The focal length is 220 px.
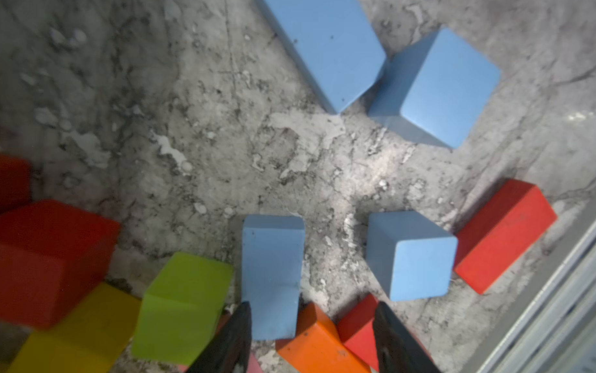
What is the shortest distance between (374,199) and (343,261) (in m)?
0.037

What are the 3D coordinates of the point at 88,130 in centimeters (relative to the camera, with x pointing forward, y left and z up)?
(9.0, 8.2, 2.0)

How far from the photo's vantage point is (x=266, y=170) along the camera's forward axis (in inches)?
4.01

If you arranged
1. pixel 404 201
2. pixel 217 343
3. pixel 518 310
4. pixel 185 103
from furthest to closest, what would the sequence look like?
pixel 518 310 → pixel 404 201 → pixel 185 103 → pixel 217 343

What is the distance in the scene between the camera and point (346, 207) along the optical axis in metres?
0.111

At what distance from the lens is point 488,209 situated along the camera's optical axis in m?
0.117

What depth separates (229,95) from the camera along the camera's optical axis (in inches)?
3.61

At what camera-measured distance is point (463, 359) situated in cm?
15.5

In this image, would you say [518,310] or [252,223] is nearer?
[252,223]

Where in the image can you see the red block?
(49, 260)

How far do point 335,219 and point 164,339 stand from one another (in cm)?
8.6

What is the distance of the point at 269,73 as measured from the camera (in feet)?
0.299

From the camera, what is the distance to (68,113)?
3.46 inches

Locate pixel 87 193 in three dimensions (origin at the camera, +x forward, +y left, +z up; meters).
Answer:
(0.096, 0.088, -0.003)

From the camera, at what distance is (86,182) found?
9.5cm

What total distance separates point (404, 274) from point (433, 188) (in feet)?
0.164

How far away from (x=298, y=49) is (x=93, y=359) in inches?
5.26

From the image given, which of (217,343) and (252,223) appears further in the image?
(252,223)
